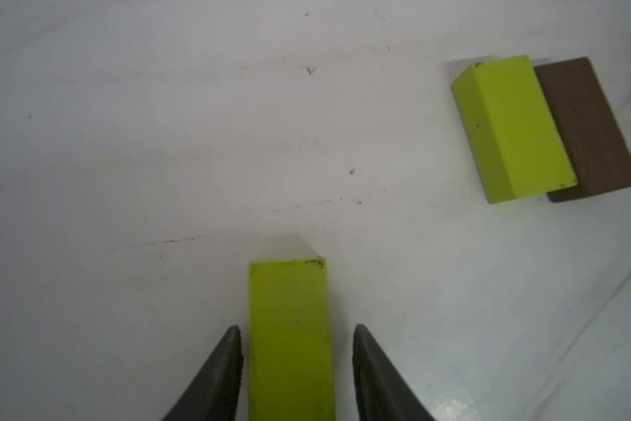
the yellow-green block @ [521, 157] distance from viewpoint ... 10.6 cm
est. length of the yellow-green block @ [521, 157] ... 5.9 cm
